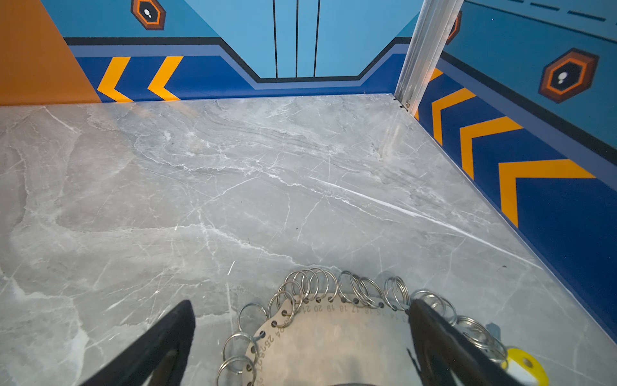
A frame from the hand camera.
Please report the distance between the lens and the pale round disc near x=333, y=341. (in centimetres)
Answer: 15
Please report the distance between the lens and the spot at x=124, y=113. (in centimetres)
Answer: 34
Please report the distance between the lens and the spot at x=358, y=289. (in centimetres)
Answer: 18
Please report the distance between the lens and the spot at x=534, y=222. (in centimetres)
Answer: 26
Please report the distance between the lens and the spot at x=214, y=159. (in centimetres)
Answer: 28
